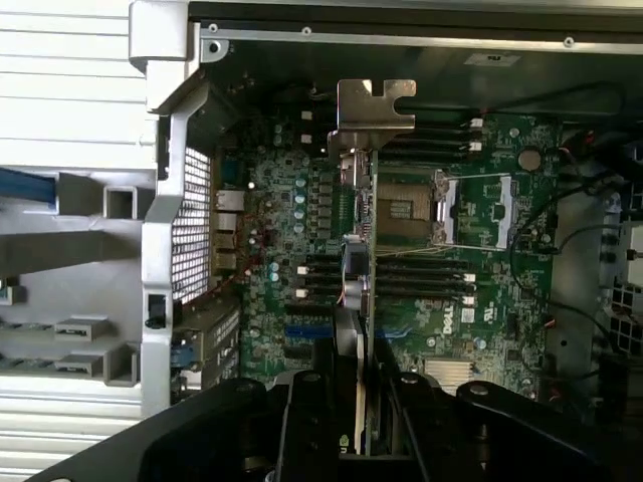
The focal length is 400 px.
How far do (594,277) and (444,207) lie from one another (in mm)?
162

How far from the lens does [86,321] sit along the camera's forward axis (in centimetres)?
37.6

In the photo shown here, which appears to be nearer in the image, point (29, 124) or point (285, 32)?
point (285, 32)

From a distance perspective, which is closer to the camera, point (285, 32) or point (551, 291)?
point (285, 32)

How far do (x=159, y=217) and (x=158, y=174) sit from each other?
2.9 cm

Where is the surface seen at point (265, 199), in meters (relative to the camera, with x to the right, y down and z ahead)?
(-0.050, -0.042, 0.362)

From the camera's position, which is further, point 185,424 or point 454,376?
point 454,376

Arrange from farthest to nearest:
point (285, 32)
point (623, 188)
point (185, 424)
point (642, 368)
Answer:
point (623, 188)
point (642, 368)
point (285, 32)
point (185, 424)

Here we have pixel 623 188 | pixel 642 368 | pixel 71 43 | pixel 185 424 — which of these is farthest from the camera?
pixel 71 43

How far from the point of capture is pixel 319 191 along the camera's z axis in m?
0.354

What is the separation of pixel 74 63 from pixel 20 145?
0.097m

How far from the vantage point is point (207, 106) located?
0.787 ft

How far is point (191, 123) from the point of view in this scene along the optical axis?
23.9 centimetres

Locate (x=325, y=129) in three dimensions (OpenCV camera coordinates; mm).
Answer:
(4, -104, 353)

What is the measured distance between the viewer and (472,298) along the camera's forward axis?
34.5 centimetres

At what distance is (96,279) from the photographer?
0.385m

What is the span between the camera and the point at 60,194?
344mm

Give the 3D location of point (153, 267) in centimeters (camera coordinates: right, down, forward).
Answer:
(-9.2, 1.2, 21.5)

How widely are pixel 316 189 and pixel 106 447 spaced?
299mm

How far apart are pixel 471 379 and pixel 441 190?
17.6 centimetres

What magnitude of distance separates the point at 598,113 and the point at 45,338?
1.793 ft

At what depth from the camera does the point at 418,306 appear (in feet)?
1.192

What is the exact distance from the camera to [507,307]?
0.361m
